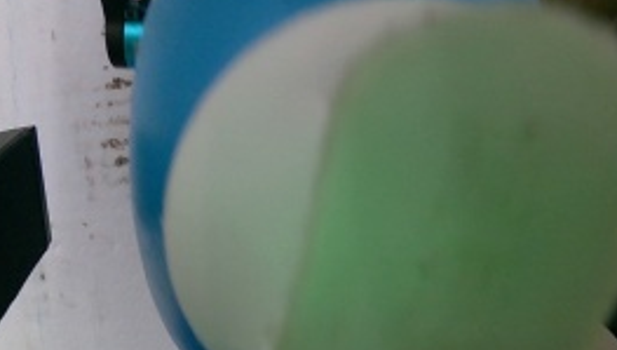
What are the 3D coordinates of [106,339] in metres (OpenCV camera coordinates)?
(-0.123, 0.100, 0.304)

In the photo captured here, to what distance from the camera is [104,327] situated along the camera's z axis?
0.994ft

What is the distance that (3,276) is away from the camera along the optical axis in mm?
79

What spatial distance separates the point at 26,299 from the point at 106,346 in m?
0.06

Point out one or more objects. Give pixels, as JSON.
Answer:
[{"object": "cap", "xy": [411, 205]}]

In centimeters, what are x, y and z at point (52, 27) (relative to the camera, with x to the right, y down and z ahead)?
(-14.8, -8.6, 27.4)

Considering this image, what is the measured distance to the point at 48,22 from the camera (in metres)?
0.27

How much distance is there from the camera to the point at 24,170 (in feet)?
0.28

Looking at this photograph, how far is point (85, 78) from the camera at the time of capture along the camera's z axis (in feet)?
0.92

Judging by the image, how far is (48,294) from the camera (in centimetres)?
29.5

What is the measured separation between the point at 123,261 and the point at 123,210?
31 millimetres

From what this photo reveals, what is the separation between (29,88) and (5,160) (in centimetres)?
23.3

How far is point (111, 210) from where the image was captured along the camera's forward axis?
29.3cm

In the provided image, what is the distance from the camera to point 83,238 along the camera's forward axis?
0.963 feet
